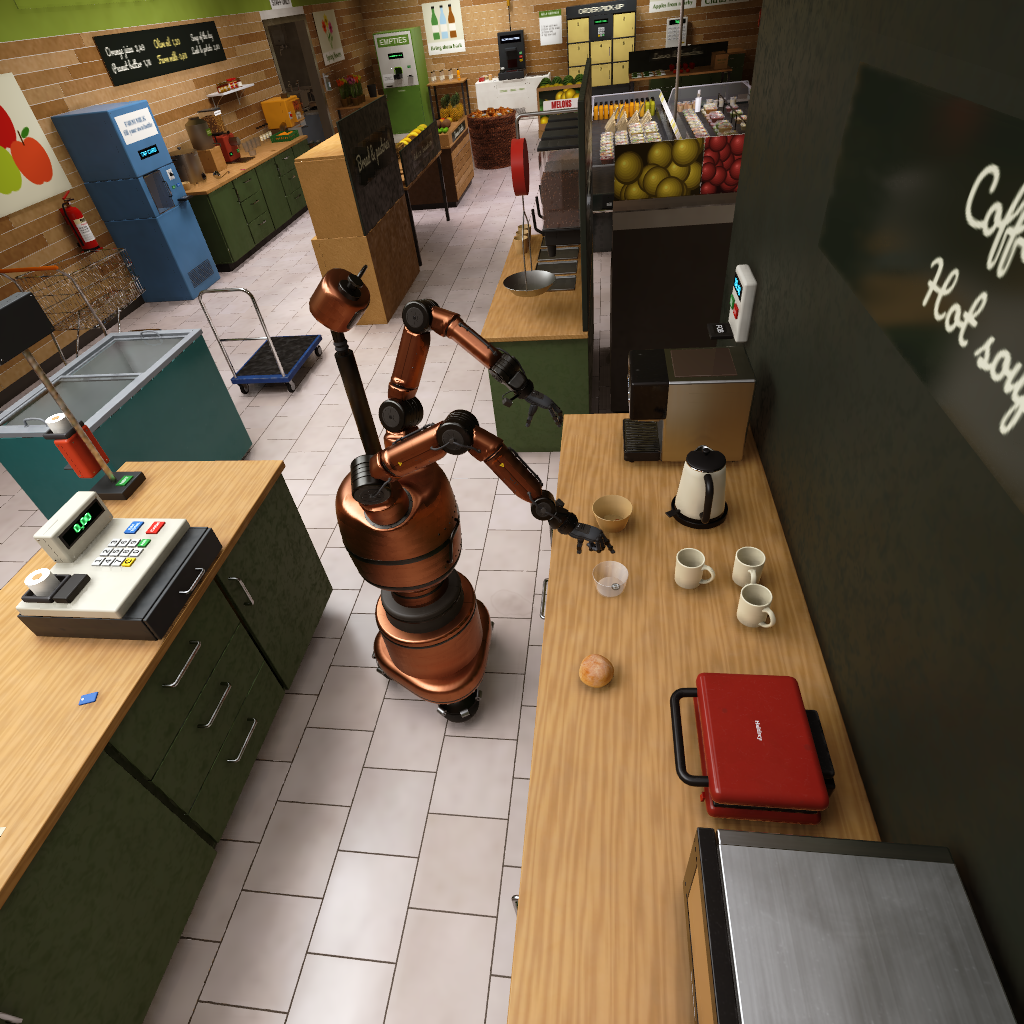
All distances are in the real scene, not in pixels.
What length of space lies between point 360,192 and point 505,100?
10040 millimetres

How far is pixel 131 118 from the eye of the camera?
5698 millimetres

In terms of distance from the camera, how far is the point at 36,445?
9.590 ft

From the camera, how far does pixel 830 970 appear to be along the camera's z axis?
0.85 m

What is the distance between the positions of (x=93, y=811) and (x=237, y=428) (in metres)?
2.86

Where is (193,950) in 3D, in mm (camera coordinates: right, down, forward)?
(-1040, 1432, 1965)

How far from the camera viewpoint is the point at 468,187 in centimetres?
904.3

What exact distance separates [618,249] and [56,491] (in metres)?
3.25

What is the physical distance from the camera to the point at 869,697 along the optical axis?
1290 millimetres

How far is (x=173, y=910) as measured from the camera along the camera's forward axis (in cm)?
187.2

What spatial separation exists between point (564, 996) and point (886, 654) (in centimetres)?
89.3

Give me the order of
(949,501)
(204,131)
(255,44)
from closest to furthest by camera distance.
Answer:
(949,501) → (204,131) → (255,44)

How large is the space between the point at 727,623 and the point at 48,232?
22.363ft

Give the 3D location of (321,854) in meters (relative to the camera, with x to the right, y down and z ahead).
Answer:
(-0.680, 1.223, 2.148)

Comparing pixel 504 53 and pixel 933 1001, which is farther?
pixel 504 53

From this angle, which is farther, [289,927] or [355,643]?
[355,643]

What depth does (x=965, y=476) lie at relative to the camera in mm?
950

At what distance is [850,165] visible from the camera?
139.8 cm

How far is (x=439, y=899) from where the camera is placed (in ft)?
6.58

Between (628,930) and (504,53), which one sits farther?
(504,53)

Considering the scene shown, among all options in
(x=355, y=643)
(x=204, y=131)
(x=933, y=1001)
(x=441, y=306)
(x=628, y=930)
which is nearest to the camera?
(x=933, y=1001)

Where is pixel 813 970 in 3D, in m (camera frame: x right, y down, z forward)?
(0.428, 0.651, 0.854)

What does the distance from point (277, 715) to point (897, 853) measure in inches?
91.66
